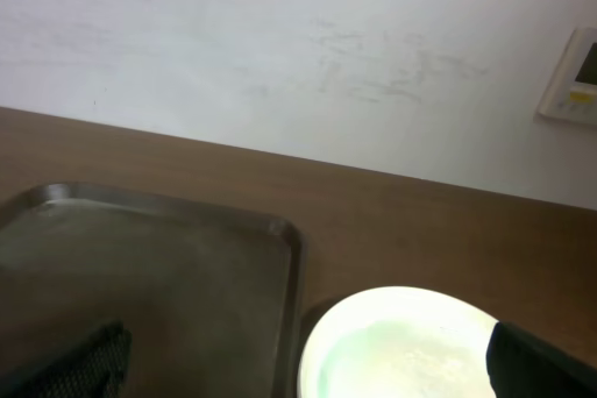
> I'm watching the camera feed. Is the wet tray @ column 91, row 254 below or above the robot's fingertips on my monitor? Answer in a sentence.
In the frame, the wet tray @ column 91, row 254 is above the robot's fingertips.
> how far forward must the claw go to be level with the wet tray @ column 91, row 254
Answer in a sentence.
Only counting the approach direction, the wet tray @ column 91, row 254 is forward of the fingertip plane by 22.6 centimetres.
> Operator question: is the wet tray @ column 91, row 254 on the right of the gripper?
no
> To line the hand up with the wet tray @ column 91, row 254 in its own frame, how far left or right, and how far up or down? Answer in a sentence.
To center the wet tray @ column 91, row 254 on the tool axis, the gripper moves 20.3 centimetres to the left and 12.0 centimetres down.
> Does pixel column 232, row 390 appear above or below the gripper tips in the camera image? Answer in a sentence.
Pixel column 232, row 390 appears below the gripper tips in the camera image.
